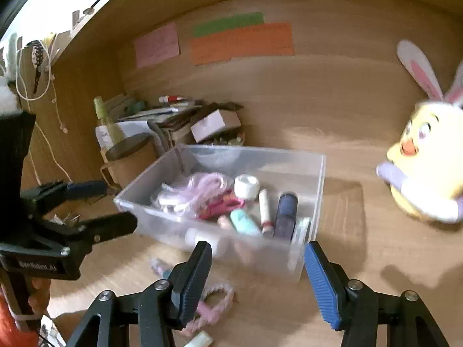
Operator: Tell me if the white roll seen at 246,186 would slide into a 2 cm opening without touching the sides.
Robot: No.
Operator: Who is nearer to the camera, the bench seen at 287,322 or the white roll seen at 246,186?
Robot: The bench.
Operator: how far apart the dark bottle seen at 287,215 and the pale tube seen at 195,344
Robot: 18.3 cm.
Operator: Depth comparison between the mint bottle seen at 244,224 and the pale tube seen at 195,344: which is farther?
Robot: The mint bottle.
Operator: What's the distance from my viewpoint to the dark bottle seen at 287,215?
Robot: 25.0 cm.
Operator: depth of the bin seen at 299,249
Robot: 16.2 cm.
